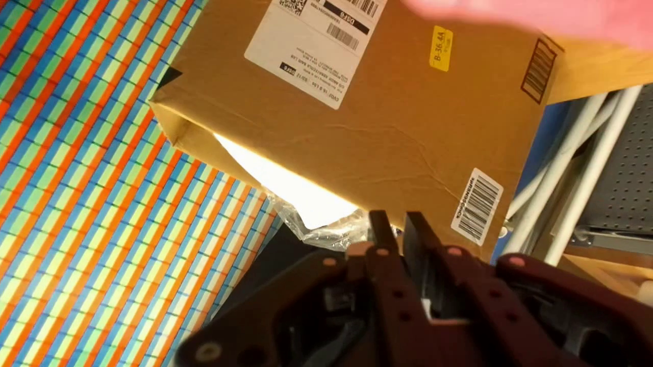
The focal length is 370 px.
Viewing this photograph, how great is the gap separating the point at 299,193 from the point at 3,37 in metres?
0.547

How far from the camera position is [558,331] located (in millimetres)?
107

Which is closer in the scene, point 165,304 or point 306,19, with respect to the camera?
point 306,19

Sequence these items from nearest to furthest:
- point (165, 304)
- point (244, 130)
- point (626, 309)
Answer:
point (626, 309) → point (244, 130) → point (165, 304)

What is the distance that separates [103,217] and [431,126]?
621 mm

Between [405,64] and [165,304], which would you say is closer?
[405,64]

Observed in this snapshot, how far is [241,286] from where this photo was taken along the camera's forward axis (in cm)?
84.0

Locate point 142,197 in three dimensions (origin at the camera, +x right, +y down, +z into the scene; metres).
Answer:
(-0.364, 0.021, 0.731)

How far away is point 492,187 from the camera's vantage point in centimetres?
42.5

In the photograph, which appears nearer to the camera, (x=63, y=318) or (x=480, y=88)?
(x=480, y=88)

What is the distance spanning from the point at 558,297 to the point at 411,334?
54 mm

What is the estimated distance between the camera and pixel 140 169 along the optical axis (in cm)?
72.5

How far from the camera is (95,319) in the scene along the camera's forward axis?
0.708 metres

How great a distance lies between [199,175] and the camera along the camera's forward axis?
2.584 ft

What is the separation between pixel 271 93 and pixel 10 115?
537 millimetres

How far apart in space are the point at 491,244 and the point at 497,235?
0.043 ft

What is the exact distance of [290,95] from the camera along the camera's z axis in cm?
34.9

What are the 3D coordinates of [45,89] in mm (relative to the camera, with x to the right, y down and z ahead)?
(-476, -162, 631)

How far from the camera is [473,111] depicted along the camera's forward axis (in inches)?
16.54

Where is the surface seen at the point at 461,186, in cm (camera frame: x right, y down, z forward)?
(14.6, 0.0, 41.0)

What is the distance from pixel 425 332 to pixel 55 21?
79.0 centimetres

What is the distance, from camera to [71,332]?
0.689m

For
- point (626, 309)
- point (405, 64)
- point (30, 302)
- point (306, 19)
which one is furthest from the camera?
point (30, 302)
